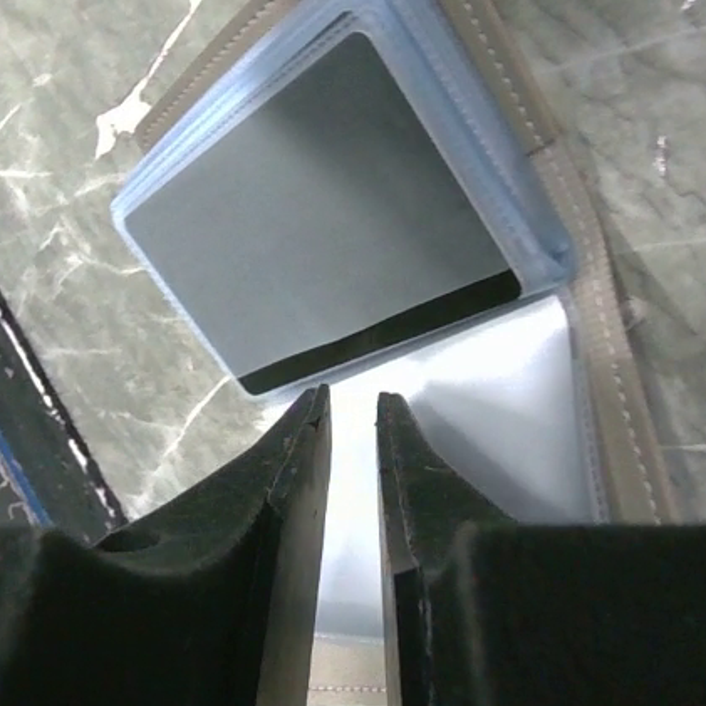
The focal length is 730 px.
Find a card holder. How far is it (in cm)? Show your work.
Position in the image: (337, 222)
Opposite edges: (243, 54), (415, 338)
Span in pixels = √((415 - 243)² + (338 - 54)²) = 332 px
Physical span ≈ 6.4 cm
Distance = focal length · physical span / span in pixels = 730 · 6.4 / 332 = 14.1 cm
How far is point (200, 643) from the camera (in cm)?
5.1
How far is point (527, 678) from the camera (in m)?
0.03
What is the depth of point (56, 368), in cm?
28.4
